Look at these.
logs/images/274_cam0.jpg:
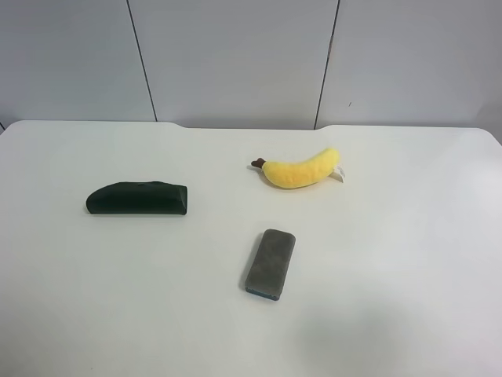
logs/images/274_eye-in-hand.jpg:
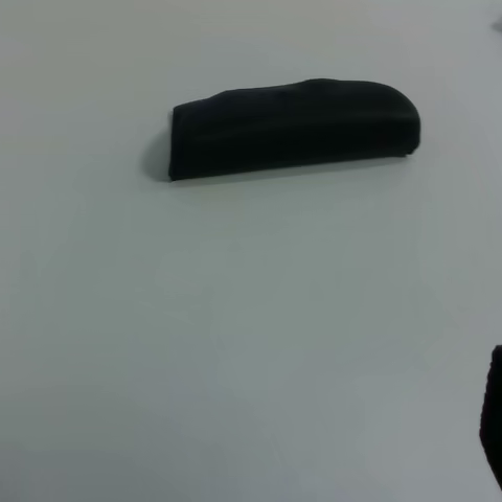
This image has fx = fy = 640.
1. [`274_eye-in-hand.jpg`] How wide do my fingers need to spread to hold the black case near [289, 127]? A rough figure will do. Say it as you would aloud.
two inches
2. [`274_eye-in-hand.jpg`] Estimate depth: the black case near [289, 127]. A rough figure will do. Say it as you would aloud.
seventeen inches
